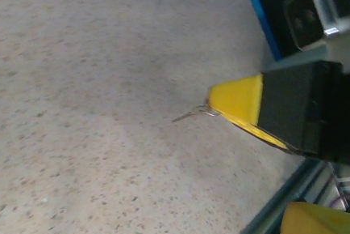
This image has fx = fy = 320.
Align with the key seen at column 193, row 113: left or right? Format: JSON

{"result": "right"}

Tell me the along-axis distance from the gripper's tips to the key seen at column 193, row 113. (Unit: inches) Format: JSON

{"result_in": 10.4}

